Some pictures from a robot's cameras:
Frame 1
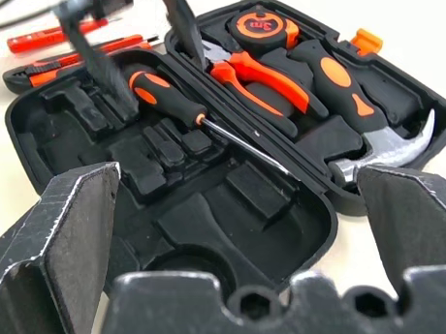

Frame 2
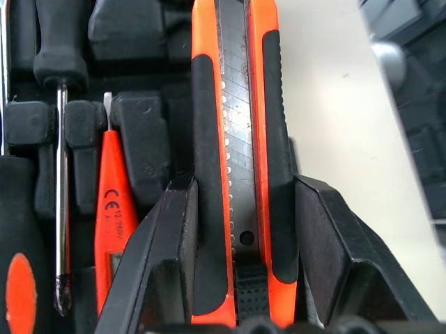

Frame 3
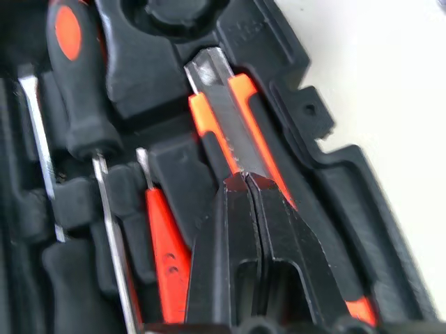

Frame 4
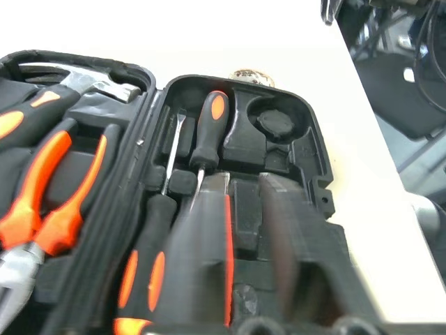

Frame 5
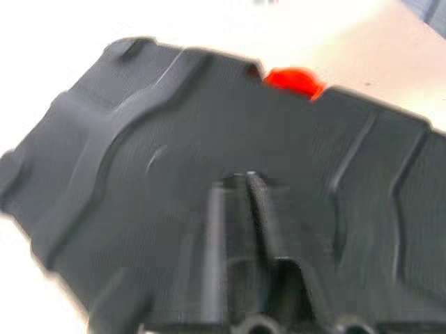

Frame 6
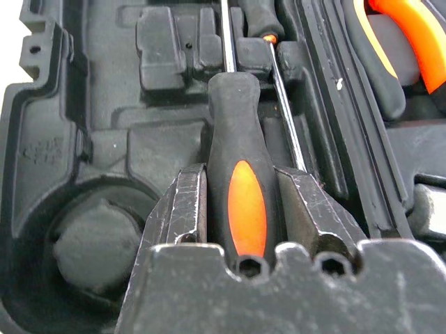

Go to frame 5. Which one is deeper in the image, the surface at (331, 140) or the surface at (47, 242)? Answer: The surface at (47, 242).
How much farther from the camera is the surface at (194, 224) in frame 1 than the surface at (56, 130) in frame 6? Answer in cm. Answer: 12.7 centimeters.
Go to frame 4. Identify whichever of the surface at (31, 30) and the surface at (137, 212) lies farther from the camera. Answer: The surface at (31, 30).
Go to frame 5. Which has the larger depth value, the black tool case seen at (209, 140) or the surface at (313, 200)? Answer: The black tool case seen at (209, 140).
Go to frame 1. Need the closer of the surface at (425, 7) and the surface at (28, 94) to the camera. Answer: The surface at (28, 94).
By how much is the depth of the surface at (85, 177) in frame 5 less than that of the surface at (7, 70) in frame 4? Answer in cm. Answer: 9.1 centimeters.
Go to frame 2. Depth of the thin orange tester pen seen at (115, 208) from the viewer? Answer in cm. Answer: 10.8 centimeters.
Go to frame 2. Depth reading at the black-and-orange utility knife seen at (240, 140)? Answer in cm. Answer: 10.9 centimeters.
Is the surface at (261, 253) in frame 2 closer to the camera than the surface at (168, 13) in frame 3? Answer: Yes.
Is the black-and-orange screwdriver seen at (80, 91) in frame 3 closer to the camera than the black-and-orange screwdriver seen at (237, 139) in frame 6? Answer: No.
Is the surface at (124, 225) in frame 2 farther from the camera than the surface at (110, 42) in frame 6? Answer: No.
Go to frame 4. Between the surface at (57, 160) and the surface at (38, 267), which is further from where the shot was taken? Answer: The surface at (57, 160).
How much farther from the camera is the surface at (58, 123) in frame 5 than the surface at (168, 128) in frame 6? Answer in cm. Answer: 5.0 centimeters.
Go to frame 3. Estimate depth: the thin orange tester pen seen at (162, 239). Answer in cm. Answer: 10.3 centimeters.
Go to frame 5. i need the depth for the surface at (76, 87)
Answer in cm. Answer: 18.2 centimeters.
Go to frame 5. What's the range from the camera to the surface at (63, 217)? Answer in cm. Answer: 14.2 centimeters.
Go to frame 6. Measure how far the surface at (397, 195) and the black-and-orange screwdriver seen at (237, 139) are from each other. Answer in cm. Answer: 7.3 centimeters.
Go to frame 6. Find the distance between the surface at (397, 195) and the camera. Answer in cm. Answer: 11.2 centimeters.
